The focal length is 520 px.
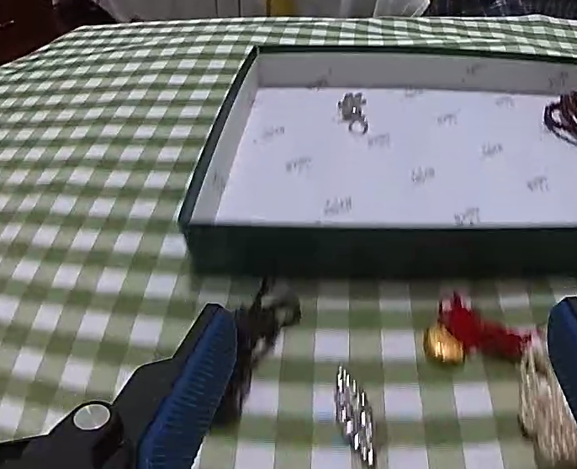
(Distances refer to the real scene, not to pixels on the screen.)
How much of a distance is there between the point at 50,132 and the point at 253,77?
0.569 feet

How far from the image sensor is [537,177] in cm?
29.9

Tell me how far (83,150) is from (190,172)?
0.095 meters

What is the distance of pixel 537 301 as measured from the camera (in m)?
0.230

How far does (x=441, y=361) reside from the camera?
0.696ft

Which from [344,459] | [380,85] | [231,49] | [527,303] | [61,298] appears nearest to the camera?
[344,459]

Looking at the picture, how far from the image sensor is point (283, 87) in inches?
15.94

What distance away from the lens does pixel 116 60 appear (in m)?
0.479

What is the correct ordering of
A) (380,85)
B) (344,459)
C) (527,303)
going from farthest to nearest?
(380,85), (527,303), (344,459)

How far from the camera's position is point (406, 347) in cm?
22.0

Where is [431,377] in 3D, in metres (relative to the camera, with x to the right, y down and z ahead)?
(0.058, 0.062, 0.207)

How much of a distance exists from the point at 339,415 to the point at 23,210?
0.787ft

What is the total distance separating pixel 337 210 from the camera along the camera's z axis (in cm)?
29.0

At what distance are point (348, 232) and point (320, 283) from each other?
0.037m

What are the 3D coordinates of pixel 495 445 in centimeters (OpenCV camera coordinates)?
(7.7, 8.5, 18.0)

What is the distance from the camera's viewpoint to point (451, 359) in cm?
20.9

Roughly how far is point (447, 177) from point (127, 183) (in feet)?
0.671

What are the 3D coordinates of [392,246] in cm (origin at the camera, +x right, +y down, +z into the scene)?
(4.7, 0.6, 23.1)

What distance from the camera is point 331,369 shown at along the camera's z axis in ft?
0.708

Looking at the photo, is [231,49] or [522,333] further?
[231,49]

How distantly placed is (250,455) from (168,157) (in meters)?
0.216

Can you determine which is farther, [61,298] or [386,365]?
[61,298]

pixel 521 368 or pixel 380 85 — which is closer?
pixel 521 368
